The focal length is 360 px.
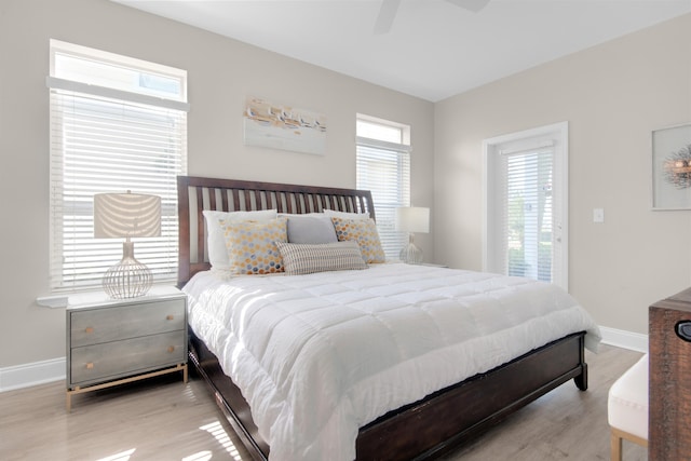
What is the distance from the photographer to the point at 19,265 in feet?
7.64

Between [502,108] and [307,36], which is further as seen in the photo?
[502,108]

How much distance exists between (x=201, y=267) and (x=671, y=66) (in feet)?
13.2

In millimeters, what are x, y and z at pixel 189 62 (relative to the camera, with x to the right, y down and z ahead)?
(-1291, -1393, 2945)

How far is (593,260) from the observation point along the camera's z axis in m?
3.27

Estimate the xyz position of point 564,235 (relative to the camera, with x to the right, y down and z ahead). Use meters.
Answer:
(2.12, 0.05, 3.46)

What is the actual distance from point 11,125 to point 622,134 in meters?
4.62

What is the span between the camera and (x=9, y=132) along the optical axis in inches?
90.3

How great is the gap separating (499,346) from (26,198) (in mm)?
2992

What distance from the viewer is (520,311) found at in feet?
5.97

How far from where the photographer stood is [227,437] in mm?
1745

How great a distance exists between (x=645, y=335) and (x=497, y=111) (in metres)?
2.57

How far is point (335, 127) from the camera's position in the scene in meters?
3.79

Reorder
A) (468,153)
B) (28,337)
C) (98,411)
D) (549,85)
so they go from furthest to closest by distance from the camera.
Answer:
1. (468,153)
2. (549,85)
3. (28,337)
4. (98,411)

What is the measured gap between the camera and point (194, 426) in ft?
6.05

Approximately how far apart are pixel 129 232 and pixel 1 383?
4.19 ft

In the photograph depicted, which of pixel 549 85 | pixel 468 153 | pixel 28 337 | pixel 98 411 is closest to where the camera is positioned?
pixel 98 411

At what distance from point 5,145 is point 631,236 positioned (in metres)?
4.70

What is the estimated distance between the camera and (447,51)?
11.0 ft

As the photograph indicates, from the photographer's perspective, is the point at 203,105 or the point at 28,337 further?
the point at 203,105

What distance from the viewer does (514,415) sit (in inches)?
76.7

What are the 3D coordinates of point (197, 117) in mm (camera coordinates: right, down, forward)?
(-1236, -944, 2965)

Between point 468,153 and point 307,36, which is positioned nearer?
point 307,36
